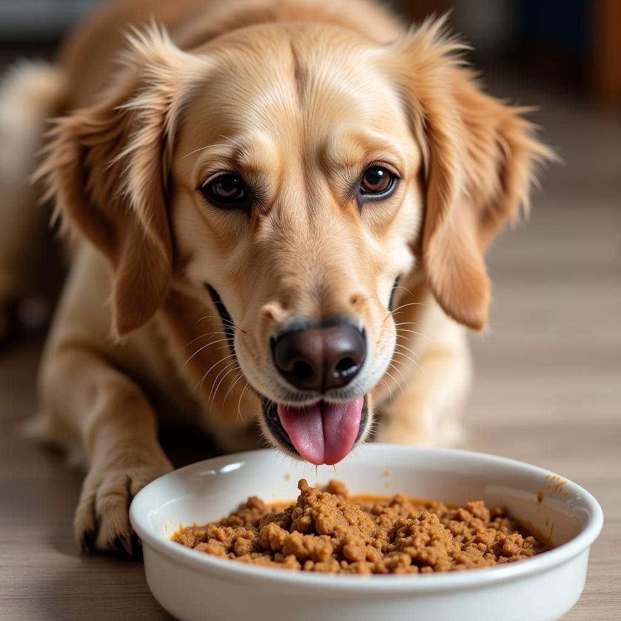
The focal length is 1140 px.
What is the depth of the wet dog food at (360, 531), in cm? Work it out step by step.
Opposite edges: (181, 529), (528, 557)
Actual span ≈ 15.5 cm
Span in the image = √((528 - 181)² + (557 - 529)²) = 348 px
Distance from the camera = focal length · actual span / span in the image = 1140 · 15.5 / 348 = 50.8 cm
